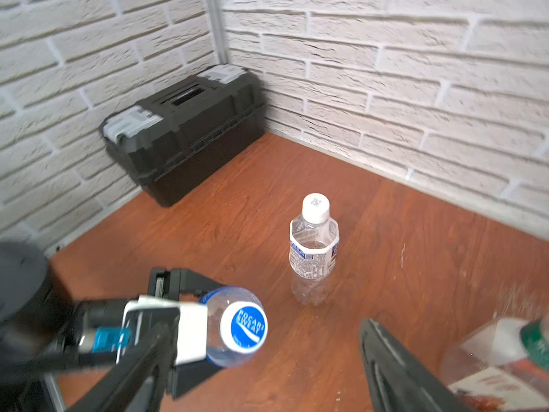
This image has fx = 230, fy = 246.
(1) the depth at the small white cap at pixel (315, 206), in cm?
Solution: 29 centimetres
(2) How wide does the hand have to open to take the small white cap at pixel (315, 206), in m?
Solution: 0.03 metres
